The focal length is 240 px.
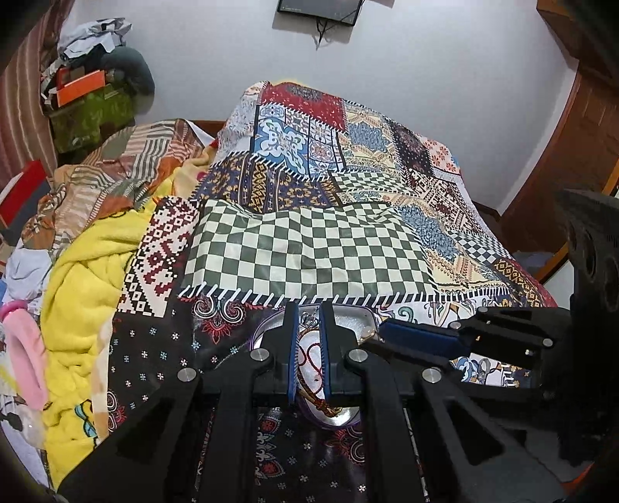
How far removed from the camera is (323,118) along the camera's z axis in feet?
1.793

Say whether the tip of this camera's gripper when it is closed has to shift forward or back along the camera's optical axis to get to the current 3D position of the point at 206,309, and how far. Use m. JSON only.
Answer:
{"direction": "forward", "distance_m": 0.041}

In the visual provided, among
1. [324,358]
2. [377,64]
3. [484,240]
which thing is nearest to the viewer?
[324,358]

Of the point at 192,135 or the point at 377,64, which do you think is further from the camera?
the point at 377,64

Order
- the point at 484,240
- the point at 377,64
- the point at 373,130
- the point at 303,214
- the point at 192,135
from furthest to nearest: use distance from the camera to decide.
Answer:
1. the point at 377,64
2. the point at 192,135
3. the point at 373,130
4. the point at 484,240
5. the point at 303,214

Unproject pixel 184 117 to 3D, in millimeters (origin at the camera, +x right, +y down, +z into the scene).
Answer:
(-779, -822, 1161)

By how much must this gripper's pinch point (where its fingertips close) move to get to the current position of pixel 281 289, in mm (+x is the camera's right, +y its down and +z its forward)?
(-25, 1, 81)

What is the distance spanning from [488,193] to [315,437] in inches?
92.45

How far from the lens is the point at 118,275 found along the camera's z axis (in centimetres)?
22.0

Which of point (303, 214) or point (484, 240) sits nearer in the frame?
point (303, 214)

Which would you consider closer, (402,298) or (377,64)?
(402,298)

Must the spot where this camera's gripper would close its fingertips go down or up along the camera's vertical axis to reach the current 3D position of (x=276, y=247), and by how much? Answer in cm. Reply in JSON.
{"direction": "up", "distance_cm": 3.7}

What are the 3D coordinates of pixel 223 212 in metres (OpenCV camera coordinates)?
(-0.092, -0.039, 0.238)

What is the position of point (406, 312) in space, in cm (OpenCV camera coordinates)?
(9.2, 6.0, 21.0)

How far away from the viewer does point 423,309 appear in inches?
8.27

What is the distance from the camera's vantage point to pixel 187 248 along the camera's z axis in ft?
0.707

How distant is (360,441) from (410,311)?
5.08 inches

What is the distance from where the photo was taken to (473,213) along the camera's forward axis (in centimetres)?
56.4

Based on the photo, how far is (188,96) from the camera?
1063 millimetres

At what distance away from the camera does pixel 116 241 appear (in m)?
0.232

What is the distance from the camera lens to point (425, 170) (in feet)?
1.983

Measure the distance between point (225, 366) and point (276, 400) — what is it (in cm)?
2.1

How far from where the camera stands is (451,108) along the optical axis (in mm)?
1152

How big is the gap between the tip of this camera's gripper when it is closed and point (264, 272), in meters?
0.093

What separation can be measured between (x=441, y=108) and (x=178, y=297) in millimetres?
1675

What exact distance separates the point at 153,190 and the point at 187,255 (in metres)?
0.487

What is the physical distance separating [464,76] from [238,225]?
5.455 feet
